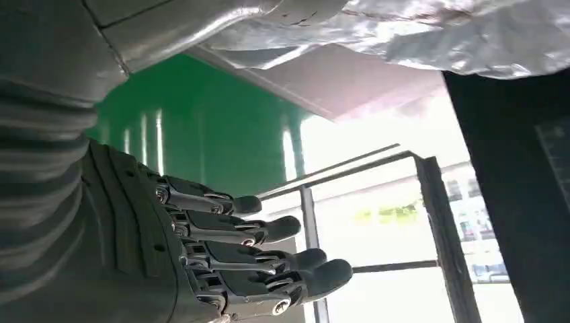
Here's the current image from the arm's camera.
Operator: The spot at x=515, y=235 closer than 100 millimetres to the lens? Reply YES or NO.
Robot: NO
Operator: What's the distance to the spot at x=540, y=114 from the camera position?
Robot: 234 millimetres or so.
Operator: the camera and the spot at x=507, y=202 less than 180 millimetres apart? Reply YES or NO.
Robot: NO
Operator: Depth to the spot at x=551, y=202, please.
Robot: About 223 millimetres.
Operator: Could you work out the distance between the spot at x=548, y=249 and the spot at x=530, y=145?
Robot: My estimate is 82 millimetres.
